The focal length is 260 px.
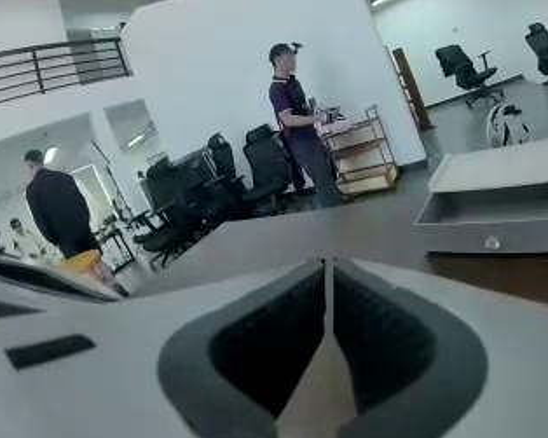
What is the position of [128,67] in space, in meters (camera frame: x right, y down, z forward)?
(-2.932, -2.651, 4.251)

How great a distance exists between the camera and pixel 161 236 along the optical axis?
277.1 cm

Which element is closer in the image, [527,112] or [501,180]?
[501,180]

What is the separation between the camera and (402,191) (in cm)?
219.2

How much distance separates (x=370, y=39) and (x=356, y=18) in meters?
0.251

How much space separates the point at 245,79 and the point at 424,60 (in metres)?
3.308

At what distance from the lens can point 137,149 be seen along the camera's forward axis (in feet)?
26.427

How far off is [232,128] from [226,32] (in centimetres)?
121.7

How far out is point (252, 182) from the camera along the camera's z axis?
11.085ft

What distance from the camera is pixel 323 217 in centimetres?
74.7

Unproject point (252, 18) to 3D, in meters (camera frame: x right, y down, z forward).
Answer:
(-0.334, -2.166, 2.353)

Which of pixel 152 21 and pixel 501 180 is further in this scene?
pixel 152 21

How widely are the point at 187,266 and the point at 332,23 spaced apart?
241.4 cm

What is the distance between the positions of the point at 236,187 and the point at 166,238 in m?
0.869

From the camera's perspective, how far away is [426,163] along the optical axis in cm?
229.9

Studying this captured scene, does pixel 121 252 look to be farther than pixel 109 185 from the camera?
No

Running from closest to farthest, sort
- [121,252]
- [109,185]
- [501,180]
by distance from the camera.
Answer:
[501,180]
[121,252]
[109,185]

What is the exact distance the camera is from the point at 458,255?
368mm

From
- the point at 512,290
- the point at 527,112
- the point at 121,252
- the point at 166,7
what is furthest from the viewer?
the point at 121,252

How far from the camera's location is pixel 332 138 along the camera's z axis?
2561 mm

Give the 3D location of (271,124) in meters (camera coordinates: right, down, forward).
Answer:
(-0.054, -1.089, 2.956)

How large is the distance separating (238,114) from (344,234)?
2908 millimetres

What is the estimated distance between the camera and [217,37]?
2.705 metres
